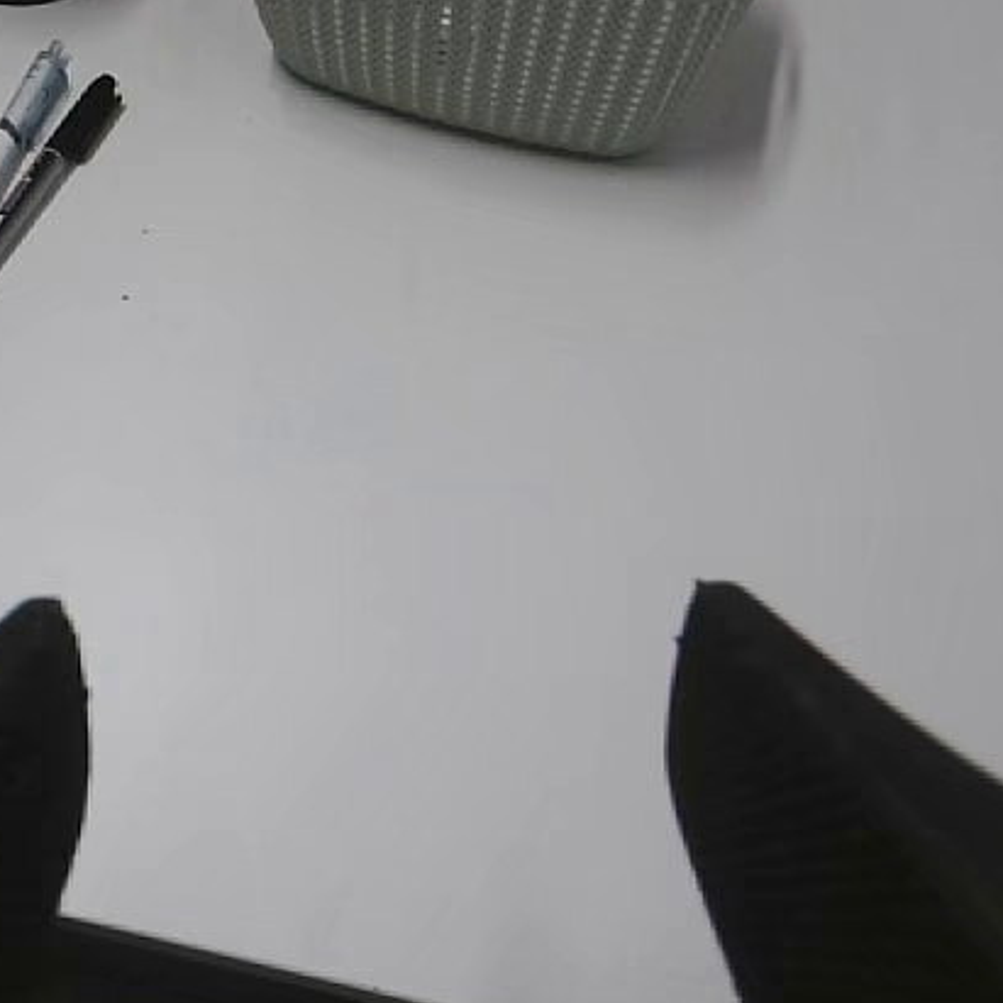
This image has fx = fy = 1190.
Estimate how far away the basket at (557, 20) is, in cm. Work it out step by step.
Actual span ≈ 18.1 cm
Opposite edges: (264, 24), (733, 24)
Span in the image = 733 - 264 = 469 px
Depth = focal length · actual span / span in the image = 1190 · 18.1 / 469 = 45.9 cm
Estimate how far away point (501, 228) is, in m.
0.465
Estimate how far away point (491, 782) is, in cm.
34.0
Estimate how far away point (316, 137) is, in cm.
48.7
